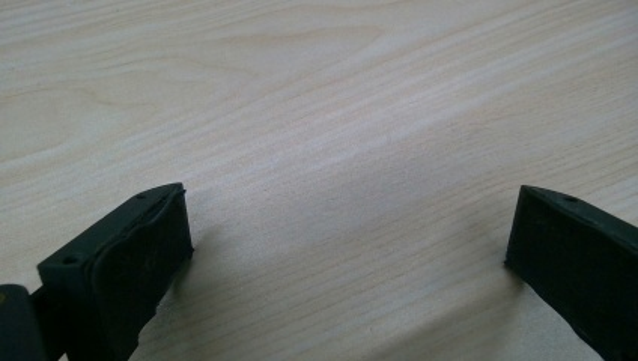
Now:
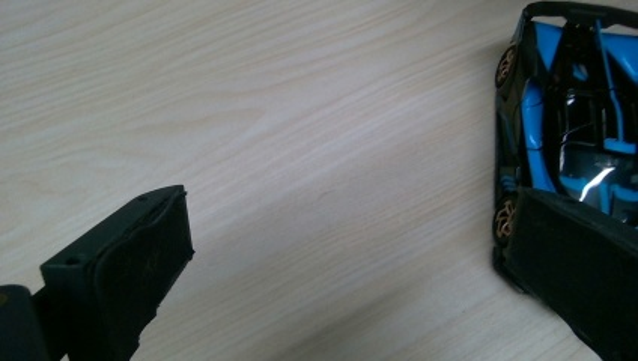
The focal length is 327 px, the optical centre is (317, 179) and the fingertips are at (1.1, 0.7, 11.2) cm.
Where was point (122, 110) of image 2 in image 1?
[202, 18]
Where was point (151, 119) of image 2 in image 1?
[239, 29]
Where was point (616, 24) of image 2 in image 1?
out of view
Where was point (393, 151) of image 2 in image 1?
[563, 86]
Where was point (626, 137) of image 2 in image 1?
out of view
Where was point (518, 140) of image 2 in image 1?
out of view
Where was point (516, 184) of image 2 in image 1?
out of view
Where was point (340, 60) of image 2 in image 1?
out of view
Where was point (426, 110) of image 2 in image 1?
[600, 41]
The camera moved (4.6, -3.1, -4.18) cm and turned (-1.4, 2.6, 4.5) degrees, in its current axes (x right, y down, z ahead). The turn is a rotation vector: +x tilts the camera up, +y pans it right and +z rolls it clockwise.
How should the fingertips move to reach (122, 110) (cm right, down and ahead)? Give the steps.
Same point in image 1: (202, 18)
Lens distortion: small
Corrected for the turn = (202, 18) rotated by (1.4, -2.6, -4.5) degrees = (170, 15)
Parallax in y = 15 − 110 = -95 px
Pixels from centre = 15 − 179 = -164 px
Depth = (focal length × move down − pixels from centre × move ahead) / parallax = (327 × (-3.1) − (-164) × (-4.18)) / (-95) = (-1013.7 − 685.52) / (-95) = -1699.22 / (-95) = 17.9 cm
Right of the camera = (x − centre x) × depth / focal length = (122 − 317) × 17.9 / 327 = -10.7 cm
Down from the camera = (y − centre y) × depth / focal length = (110 − 179) × 17.9 / 327 = -3.8 cm
From the fingertips = (right, down, depth) − fingertips = (-10.7, -3.8, 17.9) − (1.1, 0.7, 11.2) = (-11.8, -4.5, 6.7) cm
Between the fingers? no
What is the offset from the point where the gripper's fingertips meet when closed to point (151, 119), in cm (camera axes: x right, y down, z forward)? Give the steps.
Same point in image 1: (239, 29)
Lens distortion: small
Corrected for the turn = (239, 29) rotated by (1.4, -2.6, -4.5) degrees = (210, 25)
Parallax in y = 25 − 119 = -94 px
Pixels from centre = 25 − 179 = -154 px
Depth = (focal length × move down − pixels from centre × move ahead) / parallax = (327 × (-3.1) − (-154) × (-4.18)) / (-94) = (-1013.7 − 643.72) / (-94) = -1657.42 / (-94) = 17.6 cm
Right of the camera = (x − centre x) × depth / focal length = (151 − 317) × 17.6 / 327 = -8.9 cm
Down from the camera = (y − centre y) × depth / focal length = (119 − 179) × 17.6 / 327 = -3.2 cm
From the fingertips = (right, down, depth) − fingertips = (-8.9, -3.2, 17.6) − (1.1, 0.7, 11.2) = (-10.0, -3.9, 6.4) cm
Between the fingers? no
